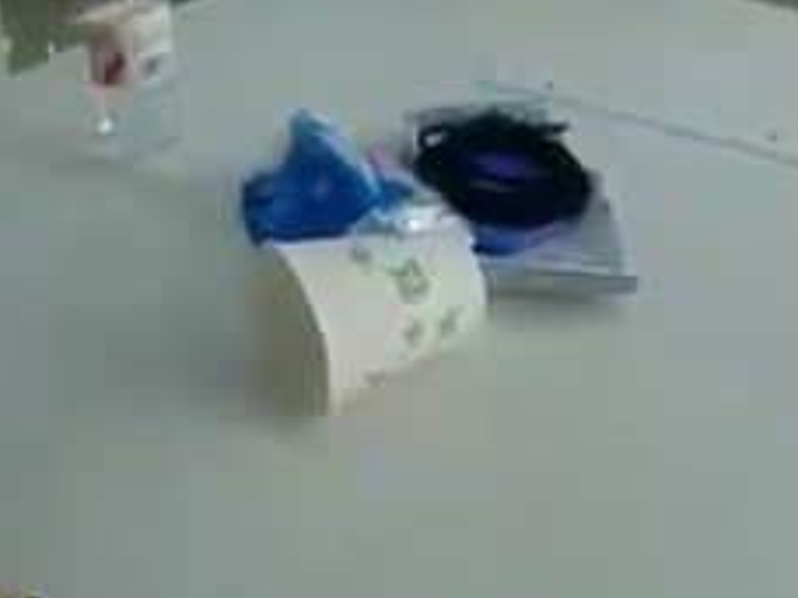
Prompt: Which way in the image should the paper cup be dragged so it ends up nearer the bottle at [117, 15], right or left?
Response: left

Prompt: Reading the photo row by row from the top, which of the bottle at [117, 15] or the paper cup would you reach first?
Response: the bottle

Prompt: Suppose a bug flipped the camera feed horizontally. Would the bottle at [117, 15] then show up to the right or left of the paper cup?
Response: right

